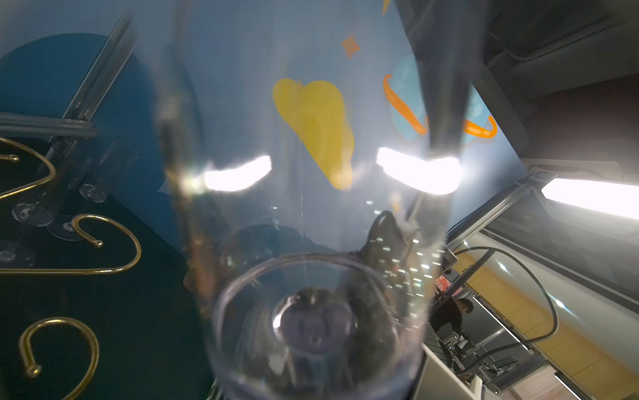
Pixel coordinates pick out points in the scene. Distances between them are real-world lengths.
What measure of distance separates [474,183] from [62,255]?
1051 mm

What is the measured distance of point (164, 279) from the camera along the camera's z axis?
596mm

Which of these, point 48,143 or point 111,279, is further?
point 48,143

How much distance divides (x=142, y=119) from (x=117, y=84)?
0.088 metres

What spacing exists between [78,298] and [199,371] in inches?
10.92

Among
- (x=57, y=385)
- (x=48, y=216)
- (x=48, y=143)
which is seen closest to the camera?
(x=57, y=385)

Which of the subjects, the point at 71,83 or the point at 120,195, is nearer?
the point at 71,83

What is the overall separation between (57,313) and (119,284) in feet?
0.367

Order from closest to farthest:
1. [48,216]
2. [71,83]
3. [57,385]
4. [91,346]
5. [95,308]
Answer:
[57,385] < [91,346] < [95,308] < [48,216] < [71,83]

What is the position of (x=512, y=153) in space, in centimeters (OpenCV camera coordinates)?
(59.5, -18.1, 67.5)

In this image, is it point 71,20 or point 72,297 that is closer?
point 72,297

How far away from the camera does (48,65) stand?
48.7 cm

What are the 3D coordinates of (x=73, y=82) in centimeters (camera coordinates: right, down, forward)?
(-57.8, -30.5, 53.6)

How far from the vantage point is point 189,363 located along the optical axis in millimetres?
507

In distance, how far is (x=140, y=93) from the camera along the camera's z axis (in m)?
0.584

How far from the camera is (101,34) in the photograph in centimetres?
50.8

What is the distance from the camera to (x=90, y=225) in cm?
53.6

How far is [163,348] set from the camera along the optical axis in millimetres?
486

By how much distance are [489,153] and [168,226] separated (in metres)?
1.002

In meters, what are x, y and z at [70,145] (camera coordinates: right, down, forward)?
(-0.667, -0.187, 0.612)

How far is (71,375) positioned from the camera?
0.358 meters

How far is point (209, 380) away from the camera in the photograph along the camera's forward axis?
0.518 metres

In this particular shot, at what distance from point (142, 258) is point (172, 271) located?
0.265ft
